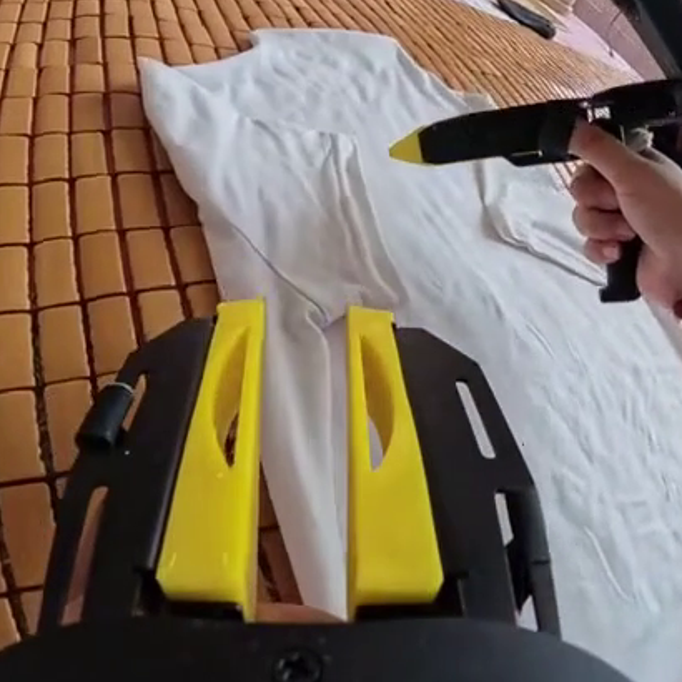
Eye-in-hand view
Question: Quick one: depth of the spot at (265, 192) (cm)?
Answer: ~26.4 centimetres

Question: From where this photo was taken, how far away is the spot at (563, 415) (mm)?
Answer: ~273 millimetres

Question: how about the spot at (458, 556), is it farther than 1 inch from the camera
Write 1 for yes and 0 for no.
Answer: 1

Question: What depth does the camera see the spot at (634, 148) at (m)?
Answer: ~0.193 metres

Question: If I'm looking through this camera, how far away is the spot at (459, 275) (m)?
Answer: ~0.297 metres

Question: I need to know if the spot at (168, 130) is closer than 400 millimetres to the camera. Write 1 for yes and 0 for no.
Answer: 1

